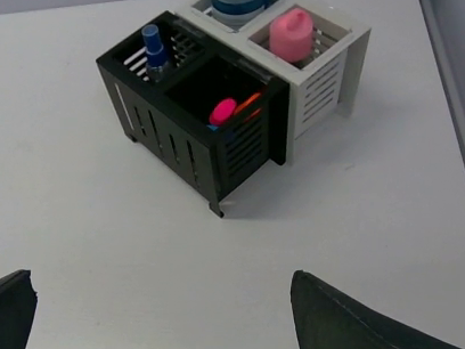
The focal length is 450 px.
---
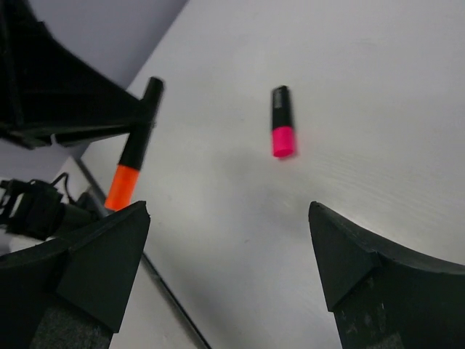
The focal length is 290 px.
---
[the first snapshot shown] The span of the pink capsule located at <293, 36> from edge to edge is 4.3 centimeters.
